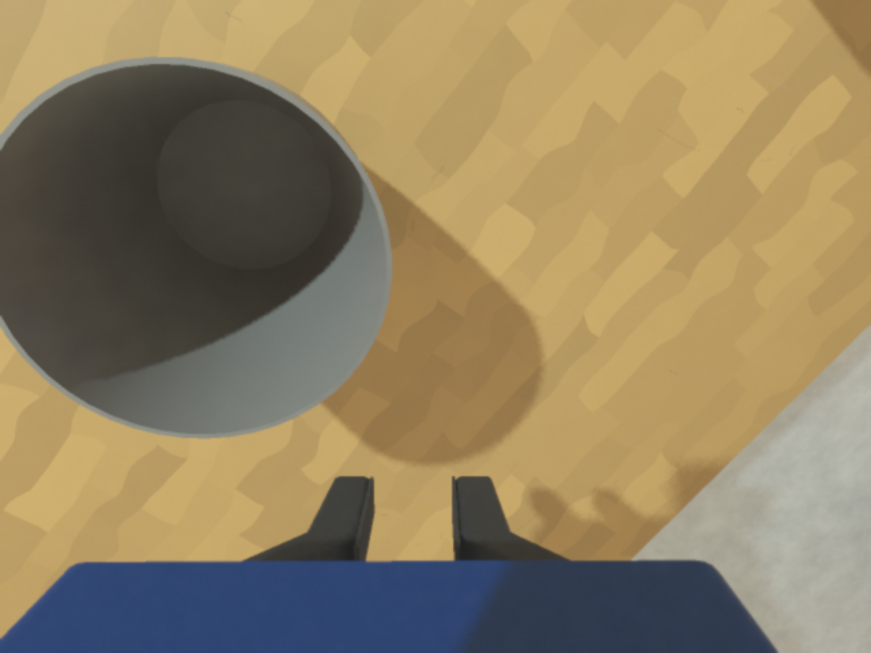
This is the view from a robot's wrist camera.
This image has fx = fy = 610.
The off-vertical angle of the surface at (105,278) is 6 degrees.
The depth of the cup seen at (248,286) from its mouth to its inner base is 10.9 cm.
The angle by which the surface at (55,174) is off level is 86 degrees.
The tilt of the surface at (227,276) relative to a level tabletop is 77 degrees.
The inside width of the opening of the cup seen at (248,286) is 9.2 cm.
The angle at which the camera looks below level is 65 degrees.
